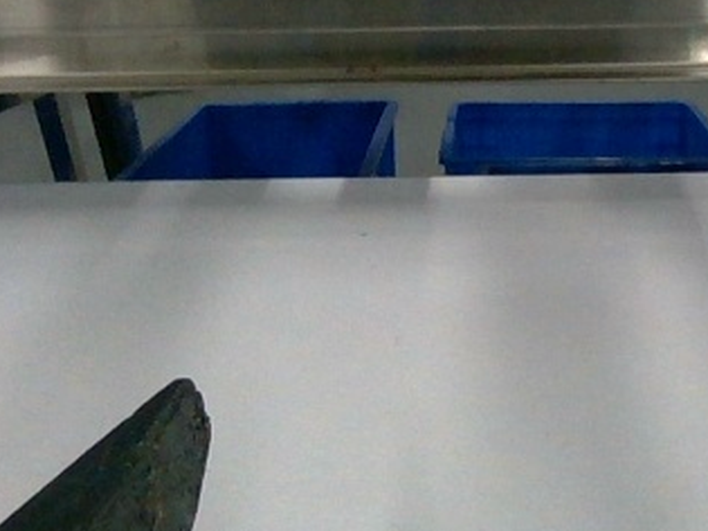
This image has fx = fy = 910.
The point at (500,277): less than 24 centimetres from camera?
no
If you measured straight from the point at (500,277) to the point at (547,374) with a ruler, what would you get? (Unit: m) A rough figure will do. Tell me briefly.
Going straight from the point at (500,277) to the point at (547,374) covers 0.08 metres.
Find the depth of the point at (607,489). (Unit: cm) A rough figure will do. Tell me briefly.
The point at (607,489) appears at a camera distance of 36 centimetres.
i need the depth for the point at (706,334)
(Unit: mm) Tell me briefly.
The camera sees the point at (706,334) at a depth of 433 millimetres.
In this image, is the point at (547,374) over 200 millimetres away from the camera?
yes
